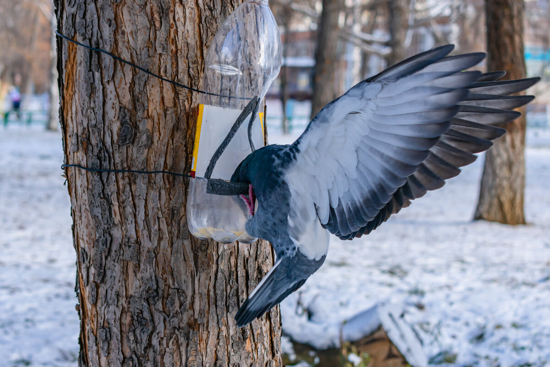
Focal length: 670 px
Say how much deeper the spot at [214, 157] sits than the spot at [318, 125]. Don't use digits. Eleven centimetres
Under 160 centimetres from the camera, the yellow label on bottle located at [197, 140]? Yes
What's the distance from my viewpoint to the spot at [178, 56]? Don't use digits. Seventy-nine centimetres
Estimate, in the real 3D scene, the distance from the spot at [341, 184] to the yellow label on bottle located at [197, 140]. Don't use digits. Nineteen centimetres
